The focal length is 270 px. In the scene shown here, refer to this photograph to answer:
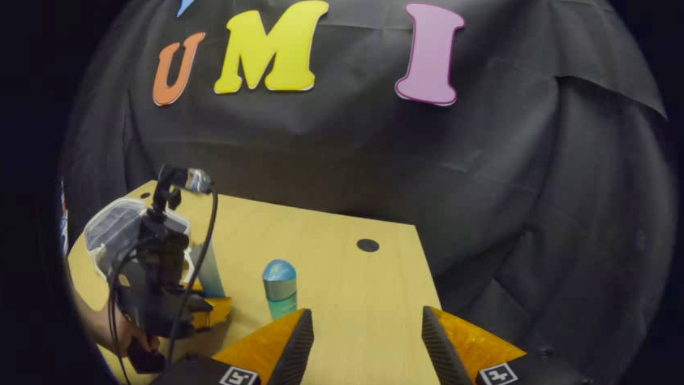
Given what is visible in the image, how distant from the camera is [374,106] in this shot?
2.209 ft

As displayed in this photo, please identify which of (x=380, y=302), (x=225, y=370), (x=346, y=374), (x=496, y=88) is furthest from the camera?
(x=496, y=88)

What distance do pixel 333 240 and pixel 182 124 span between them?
0.701 metres

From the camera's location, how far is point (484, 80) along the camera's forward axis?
2.048 feet

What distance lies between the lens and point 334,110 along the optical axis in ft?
2.257

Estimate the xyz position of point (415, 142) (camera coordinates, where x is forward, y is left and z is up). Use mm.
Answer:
(697, -198, 159)

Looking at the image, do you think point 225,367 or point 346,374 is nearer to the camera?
point 225,367

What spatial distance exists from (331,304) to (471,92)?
2.274ft

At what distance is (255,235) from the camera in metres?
0.630

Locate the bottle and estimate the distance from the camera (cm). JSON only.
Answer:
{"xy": [280, 287], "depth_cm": 27.6}

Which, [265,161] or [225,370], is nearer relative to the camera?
[225,370]

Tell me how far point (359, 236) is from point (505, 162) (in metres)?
0.498

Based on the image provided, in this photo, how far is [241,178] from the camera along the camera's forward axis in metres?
0.812

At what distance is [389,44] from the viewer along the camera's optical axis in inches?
23.68

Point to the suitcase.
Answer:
(115, 229)

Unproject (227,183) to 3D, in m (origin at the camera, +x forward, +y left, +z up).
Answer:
(0.829, 0.378, 0.045)

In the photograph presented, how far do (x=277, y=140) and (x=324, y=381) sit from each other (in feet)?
2.226

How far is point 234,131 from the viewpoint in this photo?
2.515 ft

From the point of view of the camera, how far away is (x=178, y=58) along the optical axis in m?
0.717
